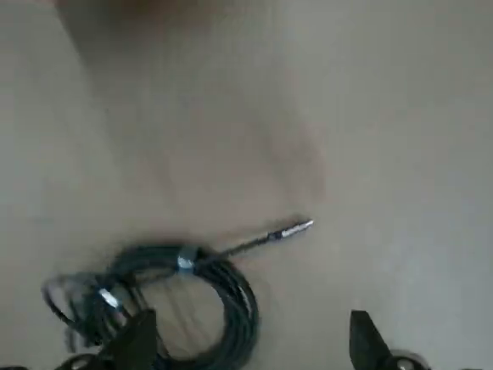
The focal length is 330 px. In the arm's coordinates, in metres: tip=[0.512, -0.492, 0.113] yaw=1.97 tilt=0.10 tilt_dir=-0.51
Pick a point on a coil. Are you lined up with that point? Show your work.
Coil: at (173, 293)
Spot straight below the gripper: (275, 248)
Offset right in the image ≈ -0.085 m
Offset up in the image ≈ -0.041 m
Image right, in the arm's axes = (cos(yaw), sin(yaw)) = (cos(1.97), sin(1.97)) = (-0.389, 0.921)
Image up, in the arm's axes = (-sin(yaw), cos(yaw)) = (-0.921, -0.389)
Move = offset right × image right + offset up × image up = -0.085 × (-0.389, 0.921) + (-0.041) × (-0.921, -0.389) = (0.071, -0.062) m
Goal = tip + move = (0.512, -0.492) + (0.071, -0.062) = (0.583, -0.554) m
Distance to move = √(0.071² + (-0.062)²) = 0.094 m
Lined up (within 0.02 m)? 0.094 ≥ 0.02, so no
